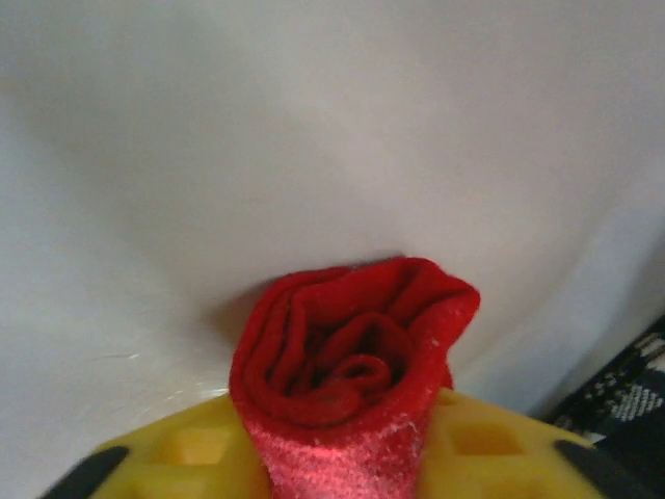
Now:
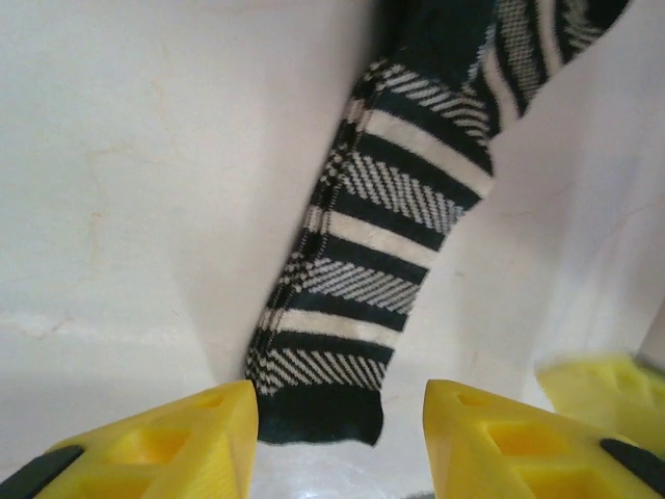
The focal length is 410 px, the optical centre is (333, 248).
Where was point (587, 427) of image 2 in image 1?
on the gripper
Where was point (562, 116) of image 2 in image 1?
out of view
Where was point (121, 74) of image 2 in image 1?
out of view
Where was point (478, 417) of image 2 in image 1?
on the gripper
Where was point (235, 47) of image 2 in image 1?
out of view
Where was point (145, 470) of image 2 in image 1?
on the gripper
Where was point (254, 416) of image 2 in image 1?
on the gripper
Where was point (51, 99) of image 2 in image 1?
out of view
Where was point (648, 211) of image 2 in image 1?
out of view
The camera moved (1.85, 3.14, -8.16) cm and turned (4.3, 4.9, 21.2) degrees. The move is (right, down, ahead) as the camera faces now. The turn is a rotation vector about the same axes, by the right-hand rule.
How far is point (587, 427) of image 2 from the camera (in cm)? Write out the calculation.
In image 1: it moves with the camera, so can't triangulate
Estimated depth ≈ 6.8 cm
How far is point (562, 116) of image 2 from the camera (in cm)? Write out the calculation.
In image 1: out of view, so can't triangulate
Estimated depth ≈ 26.6 cm
